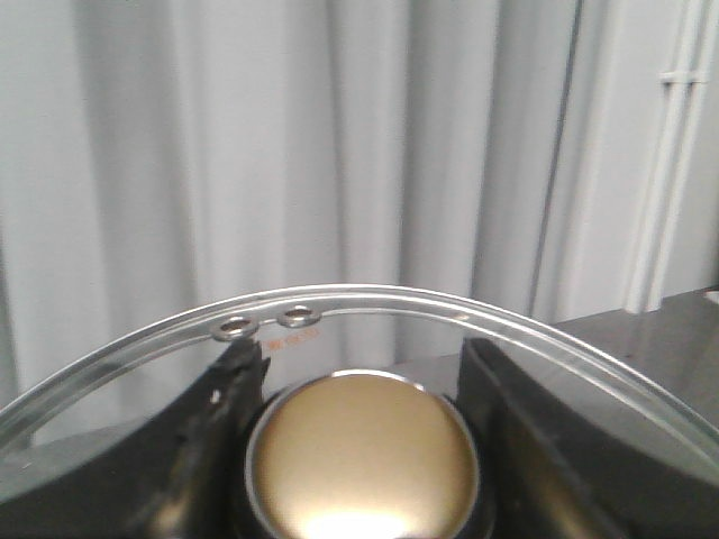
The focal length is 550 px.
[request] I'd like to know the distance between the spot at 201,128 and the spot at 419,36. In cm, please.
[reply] 25.6 cm
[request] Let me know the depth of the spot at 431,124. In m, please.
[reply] 0.655 m
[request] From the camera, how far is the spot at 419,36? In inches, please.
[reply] 23.8 in
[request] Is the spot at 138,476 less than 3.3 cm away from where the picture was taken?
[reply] no
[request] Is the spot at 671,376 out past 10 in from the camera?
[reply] yes
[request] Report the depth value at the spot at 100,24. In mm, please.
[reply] 444 mm
